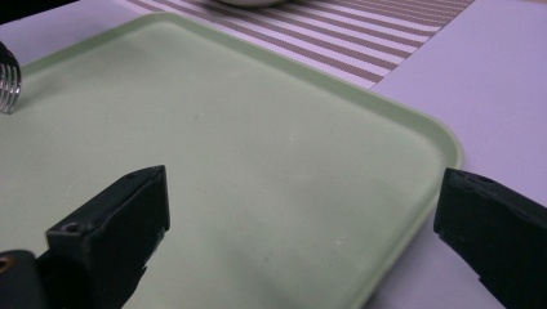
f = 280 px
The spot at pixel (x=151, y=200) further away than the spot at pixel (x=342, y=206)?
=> no
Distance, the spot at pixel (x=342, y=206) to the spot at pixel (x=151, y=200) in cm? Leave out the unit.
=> 10.6
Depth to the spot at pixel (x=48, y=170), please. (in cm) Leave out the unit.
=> 20.0
